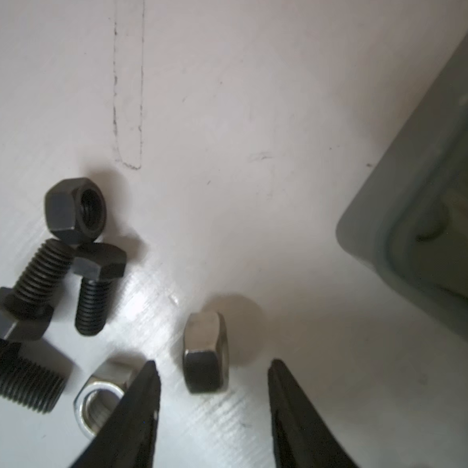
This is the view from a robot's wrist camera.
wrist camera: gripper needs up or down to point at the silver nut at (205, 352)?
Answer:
up
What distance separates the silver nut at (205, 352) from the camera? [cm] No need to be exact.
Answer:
9 centimetres
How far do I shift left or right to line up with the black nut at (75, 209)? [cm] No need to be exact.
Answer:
5 centimetres to the left
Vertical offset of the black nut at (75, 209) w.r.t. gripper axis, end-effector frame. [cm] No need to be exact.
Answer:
5 centimetres up
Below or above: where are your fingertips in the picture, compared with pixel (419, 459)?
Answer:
above
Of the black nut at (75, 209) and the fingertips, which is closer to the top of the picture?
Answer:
the black nut at (75, 209)
